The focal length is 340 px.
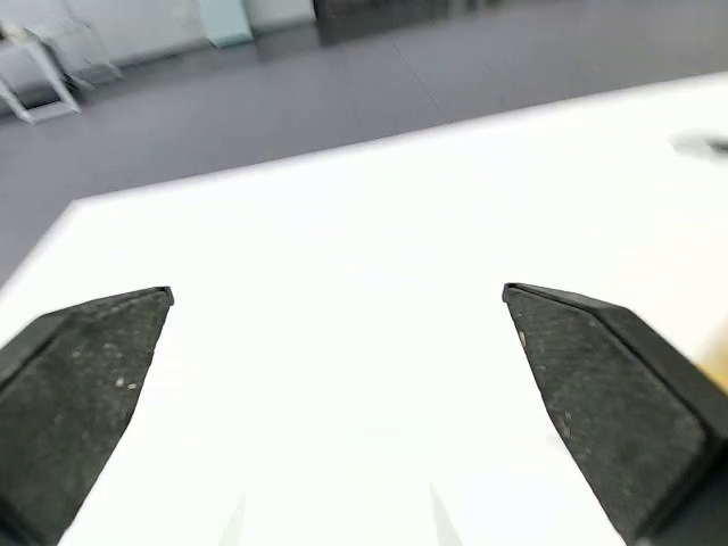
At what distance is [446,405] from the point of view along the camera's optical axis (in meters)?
0.209

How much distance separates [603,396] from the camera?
62 mm

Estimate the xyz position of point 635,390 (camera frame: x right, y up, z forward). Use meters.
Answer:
(0.044, -0.017, 0.056)

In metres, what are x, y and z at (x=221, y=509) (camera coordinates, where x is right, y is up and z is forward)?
(-0.077, -0.121, 0.189)

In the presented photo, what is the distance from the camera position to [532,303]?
83 mm

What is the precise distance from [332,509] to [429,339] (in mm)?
120

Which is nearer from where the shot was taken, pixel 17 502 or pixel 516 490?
pixel 17 502

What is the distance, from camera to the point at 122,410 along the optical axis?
0.077 metres

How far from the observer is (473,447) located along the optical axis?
0.189 metres

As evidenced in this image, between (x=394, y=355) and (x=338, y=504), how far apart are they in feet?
0.313

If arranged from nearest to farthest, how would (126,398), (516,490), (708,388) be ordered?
(708,388)
(126,398)
(516,490)

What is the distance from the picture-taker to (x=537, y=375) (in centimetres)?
8.4

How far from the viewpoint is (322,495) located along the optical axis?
0.185 meters

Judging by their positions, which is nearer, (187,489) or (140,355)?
(140,355)

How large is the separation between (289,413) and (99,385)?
164 mm

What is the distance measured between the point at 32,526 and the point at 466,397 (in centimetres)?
19.7

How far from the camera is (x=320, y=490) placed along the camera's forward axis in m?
0.187

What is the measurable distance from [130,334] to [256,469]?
0.154 metres

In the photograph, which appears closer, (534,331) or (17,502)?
(17,502)

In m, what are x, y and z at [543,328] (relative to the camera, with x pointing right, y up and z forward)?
(0.042, -0.009, 0.080)

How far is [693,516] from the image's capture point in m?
0.048

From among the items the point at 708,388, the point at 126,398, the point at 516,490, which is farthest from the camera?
the point at 516,490

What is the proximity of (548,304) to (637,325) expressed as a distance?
0.018 meters
